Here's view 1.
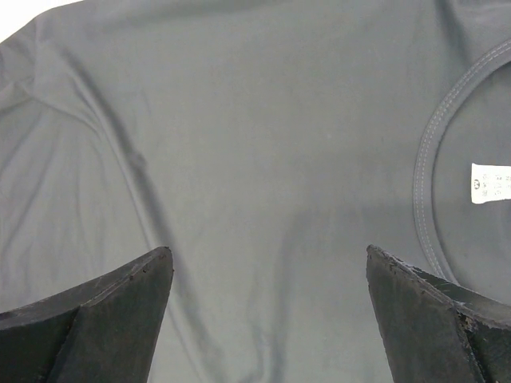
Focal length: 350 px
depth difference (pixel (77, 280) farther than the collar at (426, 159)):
14.9 cm
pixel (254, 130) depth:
29.2 cm
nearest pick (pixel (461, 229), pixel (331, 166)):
pixel (461, 229)
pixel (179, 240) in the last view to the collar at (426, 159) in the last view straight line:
22.0 cm
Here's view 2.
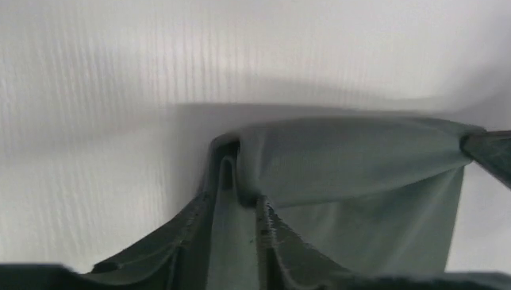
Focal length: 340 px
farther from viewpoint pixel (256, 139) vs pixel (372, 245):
pixel (372, 245)
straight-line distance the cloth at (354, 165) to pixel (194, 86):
11.8 cm
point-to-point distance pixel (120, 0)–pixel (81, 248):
13.0 cm
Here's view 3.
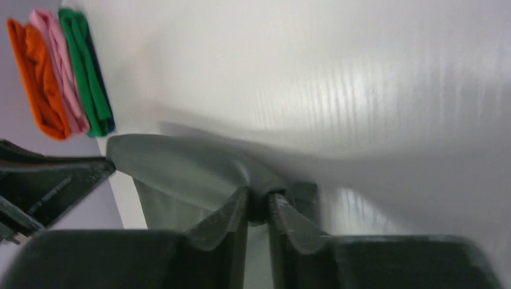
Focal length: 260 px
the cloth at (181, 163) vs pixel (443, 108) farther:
the cloth at (181, 163)
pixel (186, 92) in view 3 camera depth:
24.0 cm
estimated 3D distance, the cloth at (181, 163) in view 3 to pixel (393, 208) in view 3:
15.6 cm
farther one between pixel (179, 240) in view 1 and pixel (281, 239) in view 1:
pixel (179, 240) in view 1
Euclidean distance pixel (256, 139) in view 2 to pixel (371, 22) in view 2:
11.2 cm
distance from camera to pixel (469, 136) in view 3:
9.3 cm
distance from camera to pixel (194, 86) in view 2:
18.5 cm
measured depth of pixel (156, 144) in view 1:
33.6 cm
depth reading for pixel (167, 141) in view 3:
23.7 cm
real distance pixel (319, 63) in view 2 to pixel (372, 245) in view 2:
14.6 cm
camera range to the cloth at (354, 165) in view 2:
22.7 cm
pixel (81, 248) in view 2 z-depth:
18.2 cm
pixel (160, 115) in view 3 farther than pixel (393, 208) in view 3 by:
17.9 cm
